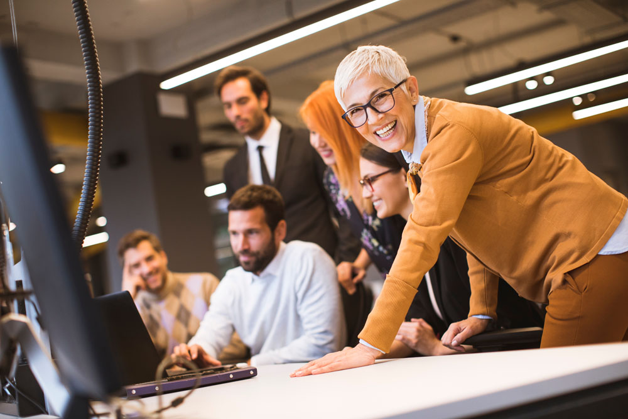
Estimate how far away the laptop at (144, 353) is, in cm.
139.9
